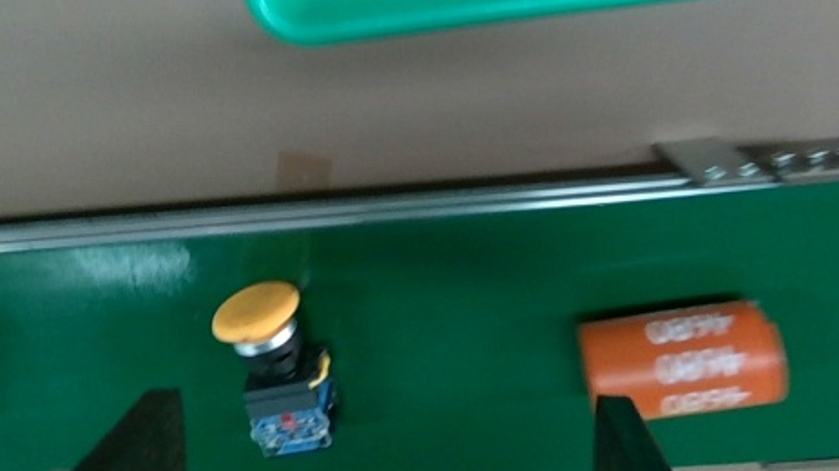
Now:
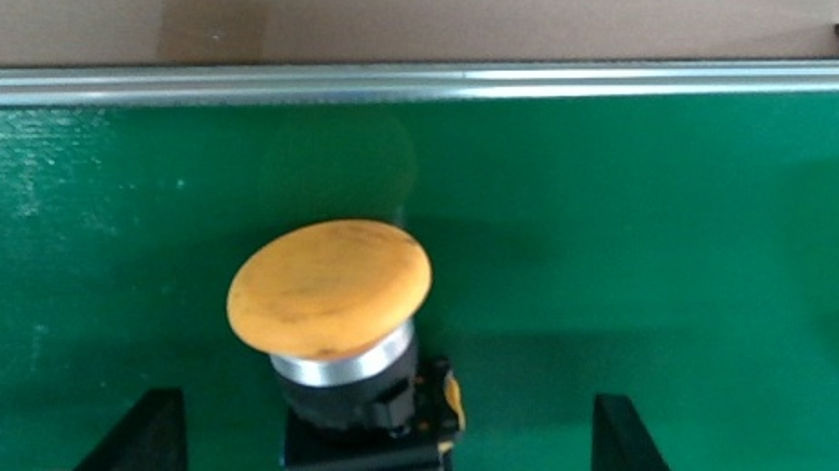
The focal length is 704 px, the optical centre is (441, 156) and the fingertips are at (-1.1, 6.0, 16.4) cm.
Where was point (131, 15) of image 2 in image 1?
[261, 168]
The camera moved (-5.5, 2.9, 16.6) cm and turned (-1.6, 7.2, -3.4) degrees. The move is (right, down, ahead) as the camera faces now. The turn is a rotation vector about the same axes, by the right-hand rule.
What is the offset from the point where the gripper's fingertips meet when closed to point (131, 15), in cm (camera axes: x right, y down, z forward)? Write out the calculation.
Same point in image 1: (261, 168)
Lens distortion: small
With the camera's turn undone = (261, 168) rotated by (1.6, -7.2, 3.4) degrees = (163, 135)
Disparity in y = 135 - 15 = 120 px
Pixels from centre = 135 - 156 = -21 px
Depth = (focal length * move down - pixels from centre * move ahead) / disparity = (704 * 2.9 - (-21) * 16.6) / 120 = (2041.6 - (-348.6)) / 120 = 2390.2 / 120 = 19.9 cm
Right of the camera = (x - centre x) * depth / focal length = (131 - 441) * 19.9 / 704 = -8.8 cm
Down from the camera = (y - centre y) * depth / focal length = (15 - 156) * 19.9 / 704 = -4.0 cm
From the fingertips = (right, down, depth) - fingertips = (-8.8, -4.0, 19.9) - (-1.1, 6.0, 16.4) = (-7.7, -10.0, 3.5) cm
Would closing now pinch that exact spot? no
